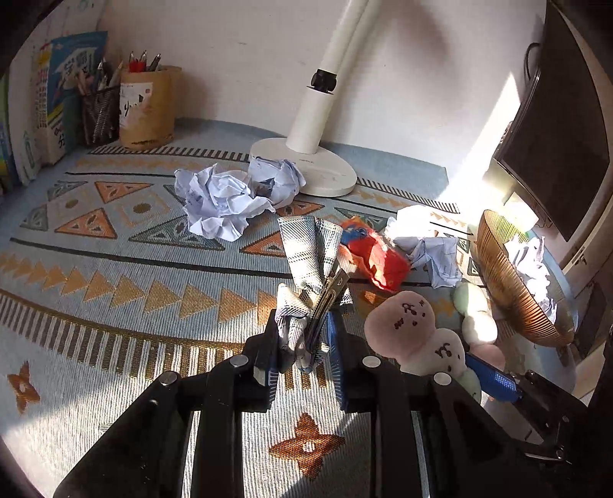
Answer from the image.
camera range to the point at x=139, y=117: 217mm
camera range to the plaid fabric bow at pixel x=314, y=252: 119mm
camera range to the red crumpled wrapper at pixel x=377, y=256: 201mm
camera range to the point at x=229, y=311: 149mm
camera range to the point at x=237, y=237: 179mm
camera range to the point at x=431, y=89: 313mm
